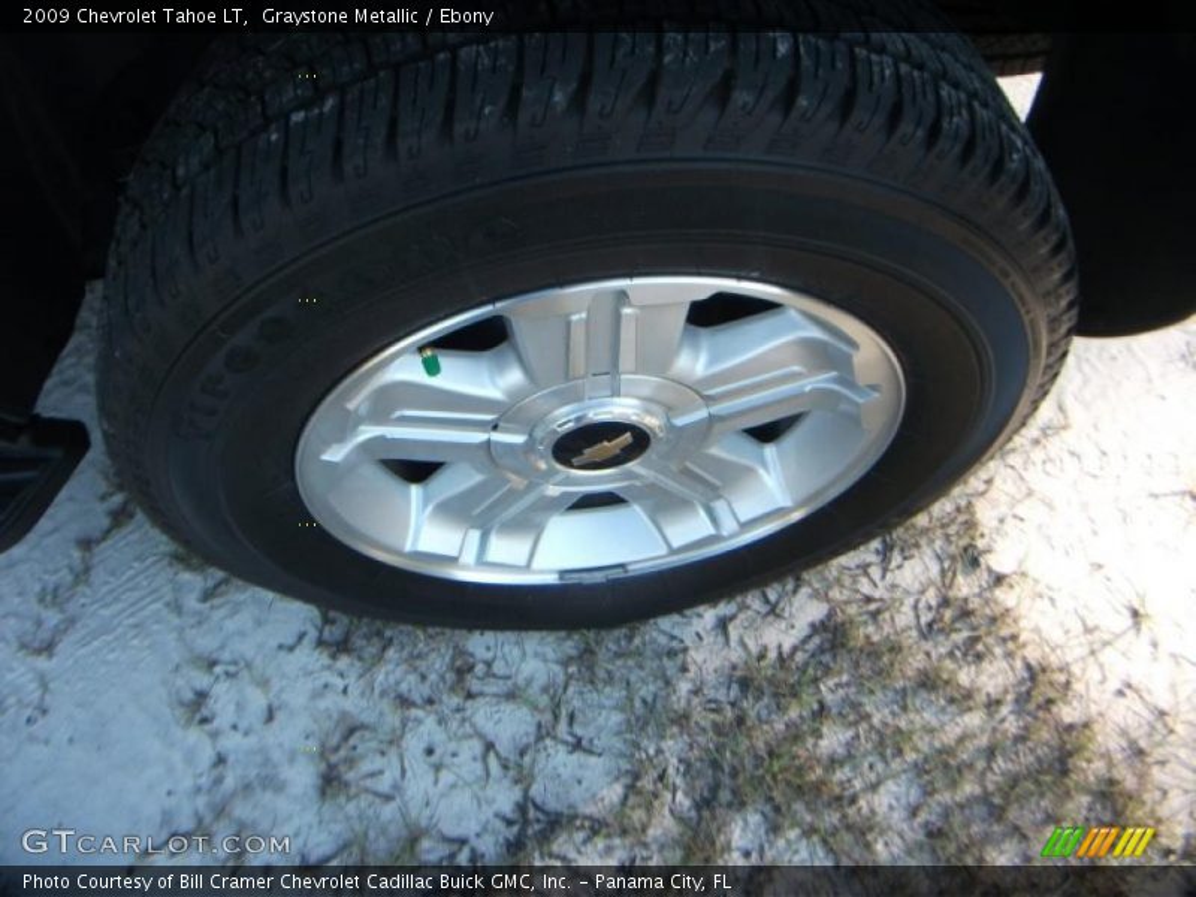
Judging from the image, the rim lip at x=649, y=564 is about 0.53 metres long.
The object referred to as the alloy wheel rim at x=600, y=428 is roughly 0.51 metres long.
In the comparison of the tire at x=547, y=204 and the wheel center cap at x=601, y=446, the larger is the tire.
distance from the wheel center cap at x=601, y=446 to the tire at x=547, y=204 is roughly 0.30 metres
